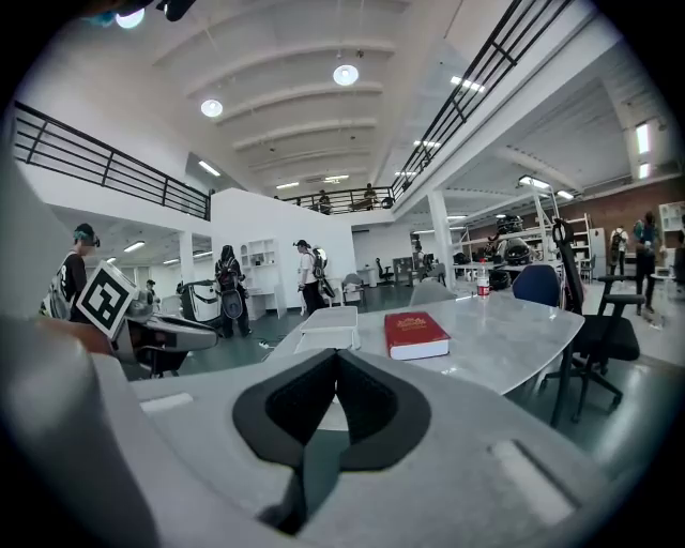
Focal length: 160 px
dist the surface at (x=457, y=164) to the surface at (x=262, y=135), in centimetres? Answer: 632.1 centimetres
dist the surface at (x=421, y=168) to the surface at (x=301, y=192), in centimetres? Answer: 606.1 centimetres
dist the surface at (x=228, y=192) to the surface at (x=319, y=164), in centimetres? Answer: 467.1 centimetres
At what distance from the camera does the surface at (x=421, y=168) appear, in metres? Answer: 3.568 metres
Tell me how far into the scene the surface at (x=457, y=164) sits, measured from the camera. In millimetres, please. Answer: 1994 millimetres
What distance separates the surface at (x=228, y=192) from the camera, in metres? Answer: 3.759 metres
